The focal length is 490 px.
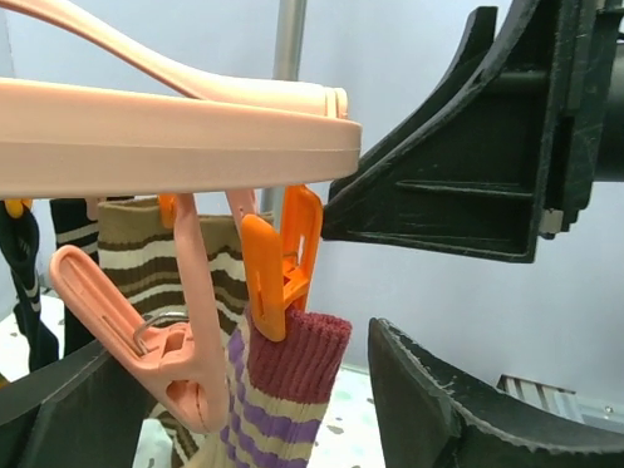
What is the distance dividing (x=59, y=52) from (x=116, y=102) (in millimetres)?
661

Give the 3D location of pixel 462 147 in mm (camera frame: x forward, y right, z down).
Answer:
(185, 56, -32)

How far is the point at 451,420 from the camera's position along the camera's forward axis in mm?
78

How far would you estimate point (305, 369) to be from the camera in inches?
6.77

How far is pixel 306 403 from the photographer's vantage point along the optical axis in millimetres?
176

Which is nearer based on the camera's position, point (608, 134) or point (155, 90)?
point (608, 134)

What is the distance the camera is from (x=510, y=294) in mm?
647

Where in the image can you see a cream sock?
(255, 444)

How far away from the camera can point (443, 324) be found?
680 mm

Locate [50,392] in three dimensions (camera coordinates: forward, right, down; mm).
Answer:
(83, -46, 28)

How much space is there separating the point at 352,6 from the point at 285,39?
229 mm

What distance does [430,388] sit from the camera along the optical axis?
91mm

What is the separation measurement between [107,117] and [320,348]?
11.2cm

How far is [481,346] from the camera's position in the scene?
0.683 m

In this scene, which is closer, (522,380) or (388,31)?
(388,31)

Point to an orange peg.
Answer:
(279, 264)

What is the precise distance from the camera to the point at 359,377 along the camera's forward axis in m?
0.668

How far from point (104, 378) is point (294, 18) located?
1.020 ft

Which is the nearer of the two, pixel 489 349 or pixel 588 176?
pixel 588 176
